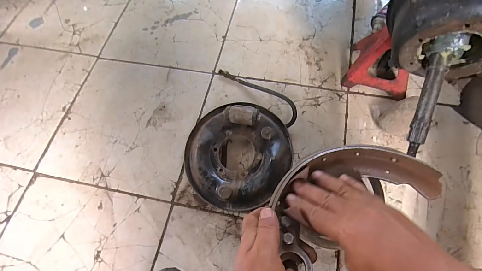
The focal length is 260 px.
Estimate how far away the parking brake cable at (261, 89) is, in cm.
75.0
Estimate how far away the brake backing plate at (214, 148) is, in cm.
65.4
